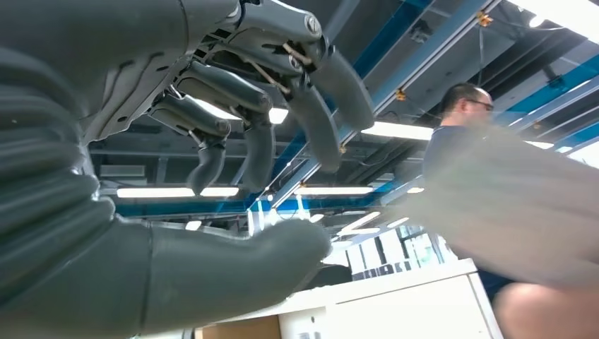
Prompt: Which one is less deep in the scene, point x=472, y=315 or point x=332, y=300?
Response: Point x=332, y=300, I think.

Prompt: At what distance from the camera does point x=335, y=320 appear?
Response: Around 268 mm.

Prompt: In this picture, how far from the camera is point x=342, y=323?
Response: 269 mm, roughly.

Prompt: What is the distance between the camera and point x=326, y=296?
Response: Depth: 271 mm.

